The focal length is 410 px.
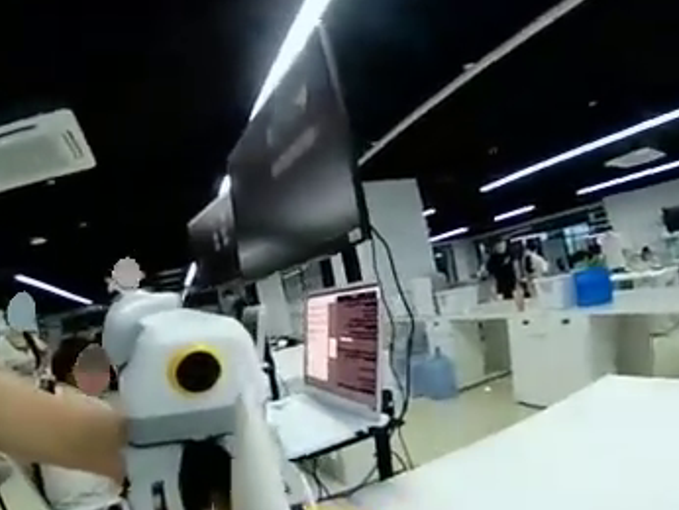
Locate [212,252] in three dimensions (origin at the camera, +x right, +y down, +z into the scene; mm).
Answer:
(-551, -21, 1754)

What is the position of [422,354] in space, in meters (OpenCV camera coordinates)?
(0.833, 0.940, 3.907)

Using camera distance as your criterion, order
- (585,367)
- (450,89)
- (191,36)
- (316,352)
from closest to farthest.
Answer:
(316,352) < (191,36) < (585,367) < (450,89)

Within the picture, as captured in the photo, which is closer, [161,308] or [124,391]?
[124,391]

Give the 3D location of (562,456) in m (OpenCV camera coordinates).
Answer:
(0.431, 0.341, 0.618)

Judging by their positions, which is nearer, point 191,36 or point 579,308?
point 191,36

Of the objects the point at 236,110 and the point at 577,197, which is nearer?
the point at 236,110

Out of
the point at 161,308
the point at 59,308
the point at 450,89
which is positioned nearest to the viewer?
the point at 161,308

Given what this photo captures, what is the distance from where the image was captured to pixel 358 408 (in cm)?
72.5

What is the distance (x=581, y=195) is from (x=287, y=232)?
5.47 meters

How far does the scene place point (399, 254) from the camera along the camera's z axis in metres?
4.68

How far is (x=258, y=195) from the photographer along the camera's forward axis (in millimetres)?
894

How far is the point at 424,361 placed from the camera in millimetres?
3597

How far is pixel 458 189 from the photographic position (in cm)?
530.0

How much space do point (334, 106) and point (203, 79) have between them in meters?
2.21

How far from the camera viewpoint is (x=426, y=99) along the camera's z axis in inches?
134.68

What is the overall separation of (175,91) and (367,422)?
8.133ft

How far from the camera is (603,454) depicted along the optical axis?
571 millimetres

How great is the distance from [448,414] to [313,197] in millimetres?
2870

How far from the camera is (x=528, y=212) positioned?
5.26 meters

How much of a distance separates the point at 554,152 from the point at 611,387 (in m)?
4.50

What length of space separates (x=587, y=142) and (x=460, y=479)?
4.96m

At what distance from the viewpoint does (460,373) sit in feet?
11.87
